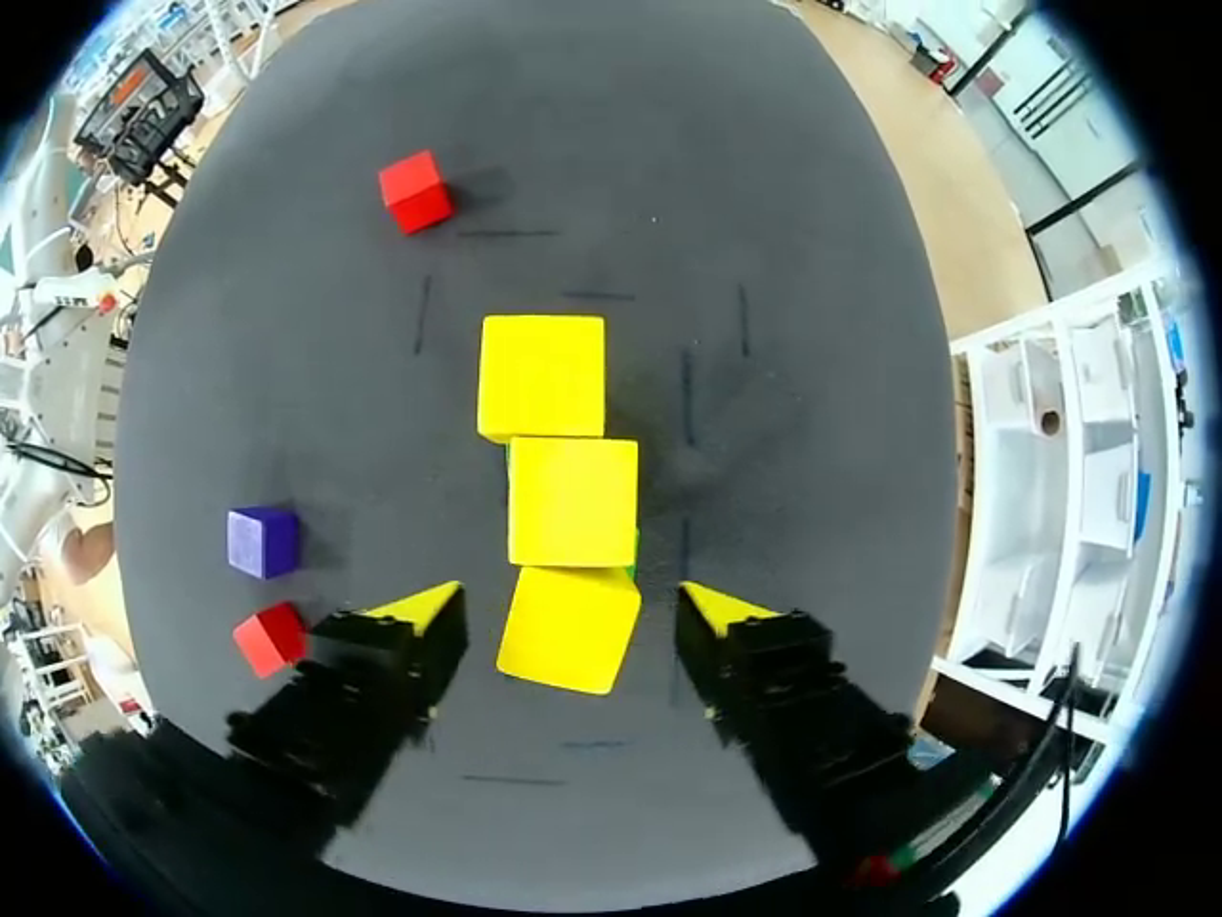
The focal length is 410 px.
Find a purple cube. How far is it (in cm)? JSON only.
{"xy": [264, 543], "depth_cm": 14.3}
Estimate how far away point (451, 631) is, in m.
0.088
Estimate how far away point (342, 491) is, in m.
0.175
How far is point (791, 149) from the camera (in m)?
0.196
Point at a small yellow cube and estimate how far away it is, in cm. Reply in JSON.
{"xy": [569, 486], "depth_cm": 9.1}
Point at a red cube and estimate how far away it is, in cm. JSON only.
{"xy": [413, 195], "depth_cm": 16.0}
